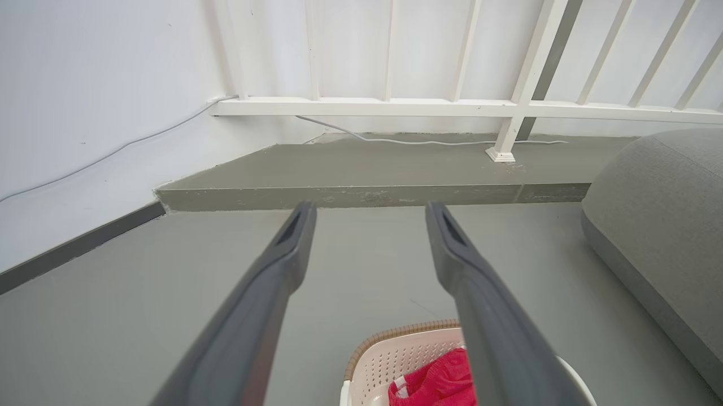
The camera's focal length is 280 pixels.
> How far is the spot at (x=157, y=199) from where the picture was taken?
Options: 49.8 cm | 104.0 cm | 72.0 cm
72.0 cm
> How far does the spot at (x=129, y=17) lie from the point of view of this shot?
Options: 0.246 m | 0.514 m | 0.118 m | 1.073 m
0.514 m
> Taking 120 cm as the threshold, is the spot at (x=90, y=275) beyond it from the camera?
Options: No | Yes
No
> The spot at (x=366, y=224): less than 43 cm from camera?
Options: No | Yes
No
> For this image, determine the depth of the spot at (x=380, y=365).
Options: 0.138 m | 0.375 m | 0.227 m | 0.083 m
0.375 m
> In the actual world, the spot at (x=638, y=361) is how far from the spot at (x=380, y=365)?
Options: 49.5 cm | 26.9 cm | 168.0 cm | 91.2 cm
49.5 cm
